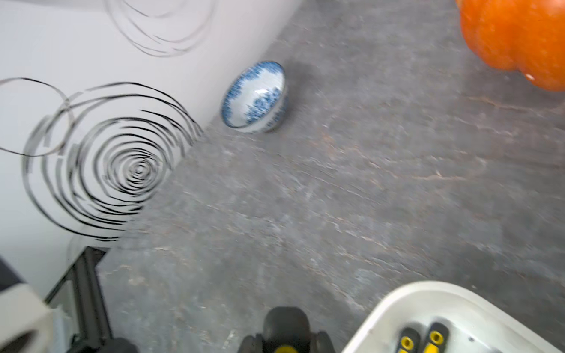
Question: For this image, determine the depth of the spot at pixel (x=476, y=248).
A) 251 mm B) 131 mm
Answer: A

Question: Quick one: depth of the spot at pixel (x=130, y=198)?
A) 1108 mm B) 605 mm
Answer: B

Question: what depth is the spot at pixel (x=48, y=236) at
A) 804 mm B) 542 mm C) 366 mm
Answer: B

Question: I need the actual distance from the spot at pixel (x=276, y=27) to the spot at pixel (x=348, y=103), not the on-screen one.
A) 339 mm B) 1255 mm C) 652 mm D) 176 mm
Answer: A

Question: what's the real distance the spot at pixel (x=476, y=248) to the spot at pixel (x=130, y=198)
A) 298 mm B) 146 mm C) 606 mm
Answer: C

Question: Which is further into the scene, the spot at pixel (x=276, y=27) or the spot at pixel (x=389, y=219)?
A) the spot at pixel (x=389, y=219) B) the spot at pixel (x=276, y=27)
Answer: B

